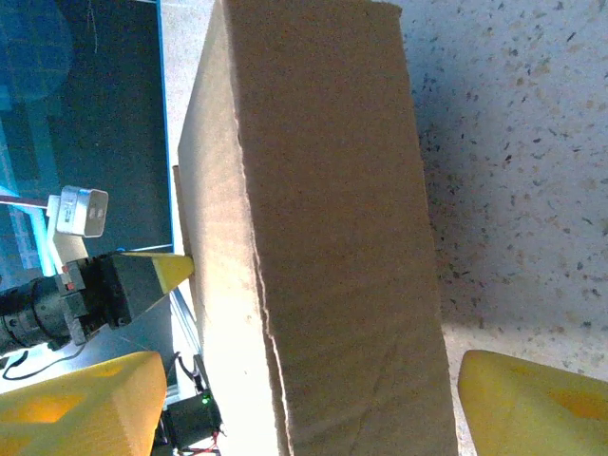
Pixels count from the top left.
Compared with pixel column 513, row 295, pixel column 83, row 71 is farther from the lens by 45 cm.
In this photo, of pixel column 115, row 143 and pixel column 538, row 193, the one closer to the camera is pixel column 538, row 193.
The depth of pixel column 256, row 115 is 8 cm.
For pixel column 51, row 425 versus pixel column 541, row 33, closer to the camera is pixel column 51, row 425.
